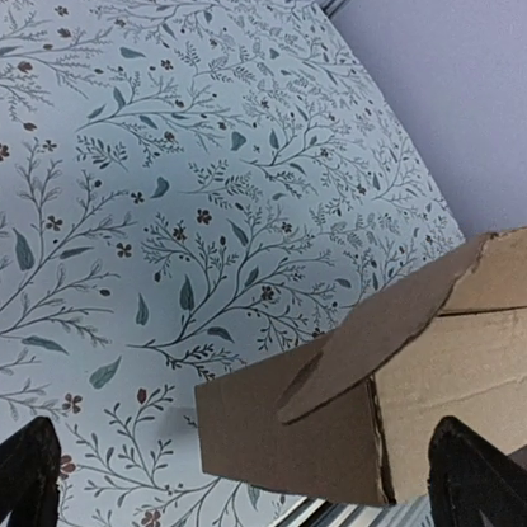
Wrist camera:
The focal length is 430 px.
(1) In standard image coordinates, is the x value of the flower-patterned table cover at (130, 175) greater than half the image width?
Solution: no
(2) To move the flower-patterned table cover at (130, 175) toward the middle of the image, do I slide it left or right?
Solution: right
